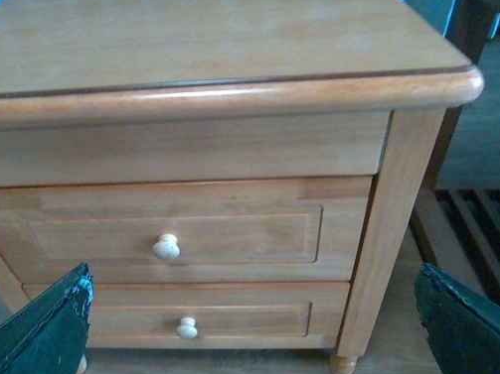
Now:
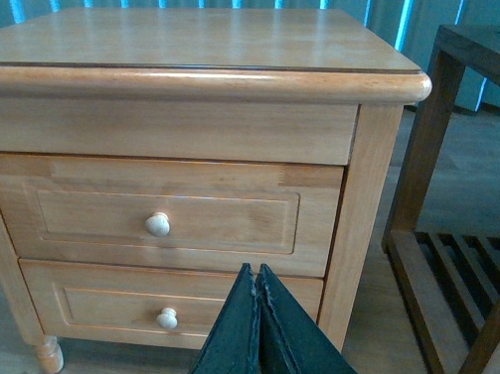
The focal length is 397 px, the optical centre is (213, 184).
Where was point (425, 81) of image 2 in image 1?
[476, 79]
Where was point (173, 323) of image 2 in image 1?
[193, 333]
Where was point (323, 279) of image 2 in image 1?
[349, 282]
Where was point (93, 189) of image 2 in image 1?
[90, 217]
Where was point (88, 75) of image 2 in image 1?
[64, 106]
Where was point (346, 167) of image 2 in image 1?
[375, 175]
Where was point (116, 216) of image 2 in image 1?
[120, 240]
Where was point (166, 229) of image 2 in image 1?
[176, 252]
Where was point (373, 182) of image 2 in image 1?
[407, 188]
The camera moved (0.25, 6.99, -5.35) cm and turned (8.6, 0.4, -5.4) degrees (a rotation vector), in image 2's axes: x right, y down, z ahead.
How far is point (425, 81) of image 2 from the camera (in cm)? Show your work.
In image 1: (476, 79)
Lens distortion: small
Without the rotation = (476, 79) rotated by (-8.6, -0.4, 5.4) degrees = (472, 165)
Disparity in y = 165 − 81 = 84 px
Pixels from centre = 165 − 184 = -19 px
Depth = (focal length × move down − pixels from centre × move ahead) ÷ disparity = (397 × 6.99 − (-19) × (-5.35)) ÷ 84 = (2775.03 − 101.65) ÷ 84 = 2673.38 ÷ 84 = 31.8 cm
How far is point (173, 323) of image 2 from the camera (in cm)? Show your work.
In image 1: (193, 333)
Lens distortion: small
Without the rotation = (193, 333) rotated by (-8.6, -0.4, 5.4) degrees = (171, 403)
Disparity in y = 403 − 323 = 80 px
Pixels from centre = 403 − 184 = 219 px
Depth = (focal length × move down − pixels from centre × move ahead) ÷ disparity = (397 × 6.99 − 219 × (-5.35)) ÷ 80 = (2775.03 − (-1171.65)) ÷ 80 = 3946.68 ÷ 80 = 49.3 cm
